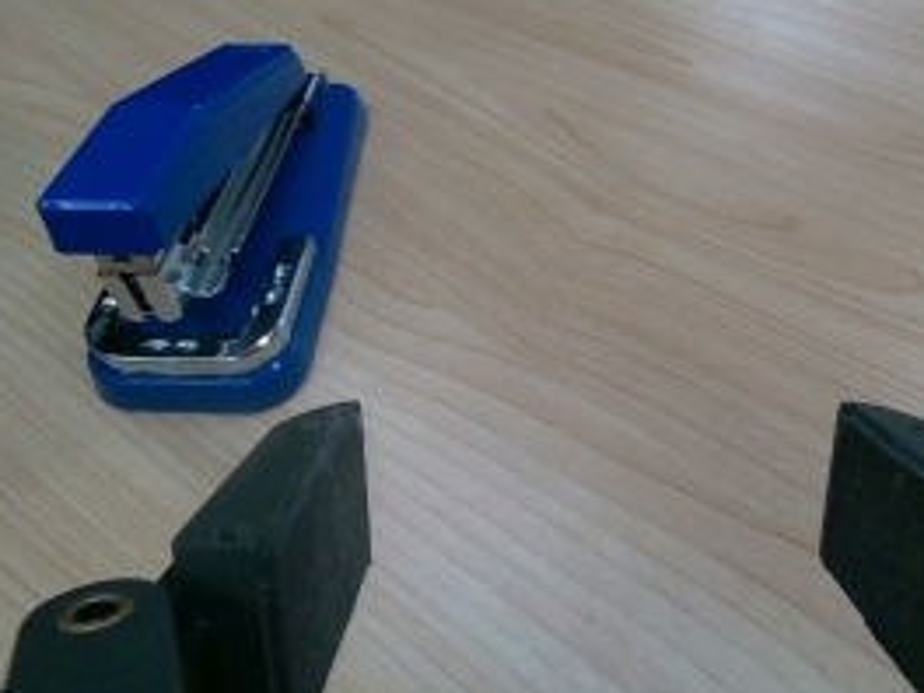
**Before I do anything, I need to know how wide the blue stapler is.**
7.6 centimetres

